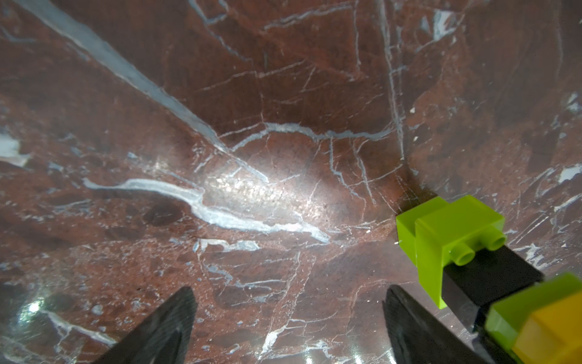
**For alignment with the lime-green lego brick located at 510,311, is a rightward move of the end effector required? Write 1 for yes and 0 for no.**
1

